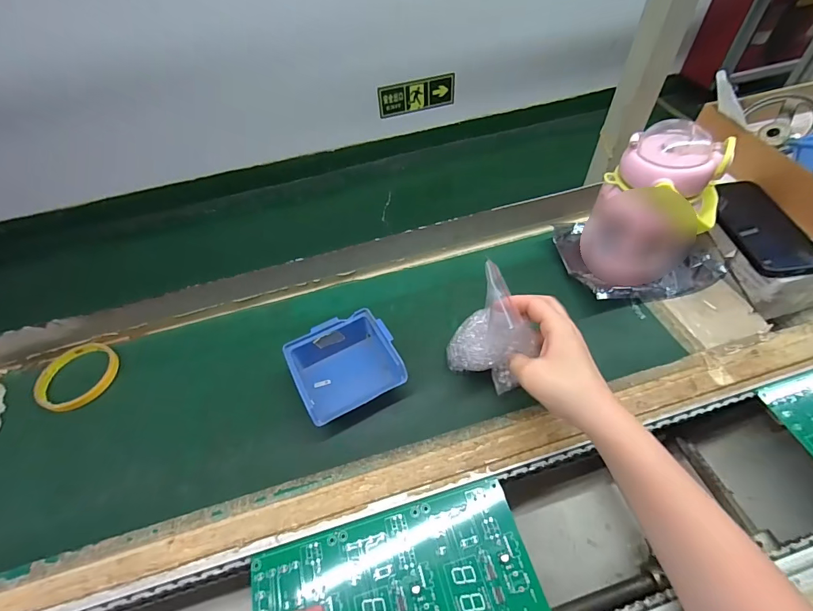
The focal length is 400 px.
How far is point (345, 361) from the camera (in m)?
0.397
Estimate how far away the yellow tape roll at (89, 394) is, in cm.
46.8
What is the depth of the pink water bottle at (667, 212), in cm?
43.7
